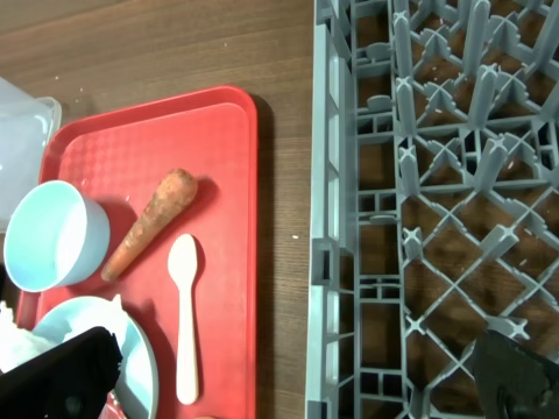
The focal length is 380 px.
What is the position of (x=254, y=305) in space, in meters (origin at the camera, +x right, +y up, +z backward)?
(-0.022, -0.085, -0.334)

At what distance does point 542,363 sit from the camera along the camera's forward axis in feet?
0.23

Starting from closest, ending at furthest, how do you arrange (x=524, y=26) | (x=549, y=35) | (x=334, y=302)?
1. (x=334, y=302)
2. (x=549, y=35)
3. (x=524, y=26)

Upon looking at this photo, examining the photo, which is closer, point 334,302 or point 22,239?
point 334,302

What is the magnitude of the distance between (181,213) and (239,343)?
147 millimetres

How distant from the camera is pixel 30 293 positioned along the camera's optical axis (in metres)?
0.45

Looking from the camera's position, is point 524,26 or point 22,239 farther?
point 22,239

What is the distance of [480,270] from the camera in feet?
0.93

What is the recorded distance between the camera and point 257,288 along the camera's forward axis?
1.152 ft

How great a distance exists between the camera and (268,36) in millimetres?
420

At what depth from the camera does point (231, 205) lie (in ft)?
1.25

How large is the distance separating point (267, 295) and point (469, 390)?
17.7cm

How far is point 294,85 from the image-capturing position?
1.284 ft

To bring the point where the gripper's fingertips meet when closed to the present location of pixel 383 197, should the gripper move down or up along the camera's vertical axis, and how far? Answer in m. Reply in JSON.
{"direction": "up", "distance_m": 0.045}

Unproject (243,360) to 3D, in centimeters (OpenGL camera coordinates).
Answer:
(-3.1, -13.4, -33.7)

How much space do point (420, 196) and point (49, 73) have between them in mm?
542

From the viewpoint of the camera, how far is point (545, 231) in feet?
0.86

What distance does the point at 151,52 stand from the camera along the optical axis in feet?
1.58

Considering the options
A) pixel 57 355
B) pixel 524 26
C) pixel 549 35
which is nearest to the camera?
pixel 57 355

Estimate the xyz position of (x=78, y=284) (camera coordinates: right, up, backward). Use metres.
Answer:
(-0.224, -0.084, -0.429)

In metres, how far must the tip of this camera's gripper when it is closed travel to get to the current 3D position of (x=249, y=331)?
0.25

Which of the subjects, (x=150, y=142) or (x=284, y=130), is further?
(x=150, y=142)

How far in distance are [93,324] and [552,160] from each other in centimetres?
45.3

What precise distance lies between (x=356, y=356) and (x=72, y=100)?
484 millimetres

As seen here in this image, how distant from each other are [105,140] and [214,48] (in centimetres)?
17.4

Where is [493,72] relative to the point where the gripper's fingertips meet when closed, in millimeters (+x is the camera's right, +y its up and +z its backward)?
(129, 120, -133)

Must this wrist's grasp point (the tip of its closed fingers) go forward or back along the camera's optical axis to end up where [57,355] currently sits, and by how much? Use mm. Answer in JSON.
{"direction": "back", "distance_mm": 19}
